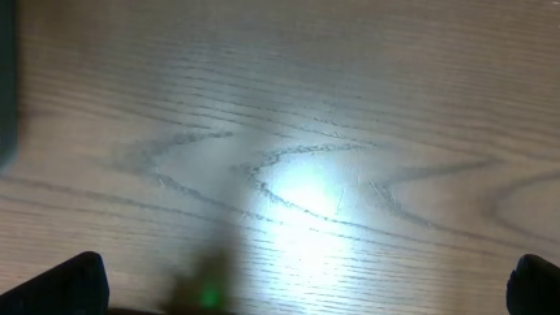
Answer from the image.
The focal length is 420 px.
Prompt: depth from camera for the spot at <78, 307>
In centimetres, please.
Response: 9.3 cm.

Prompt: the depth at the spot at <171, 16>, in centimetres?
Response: 31.0 cm.

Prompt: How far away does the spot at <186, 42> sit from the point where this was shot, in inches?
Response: 12.5 in.

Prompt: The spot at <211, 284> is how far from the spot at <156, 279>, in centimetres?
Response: 5.0 cm.

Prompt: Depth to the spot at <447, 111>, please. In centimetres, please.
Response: 32.8 cm.

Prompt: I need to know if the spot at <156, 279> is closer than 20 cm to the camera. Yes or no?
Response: No.

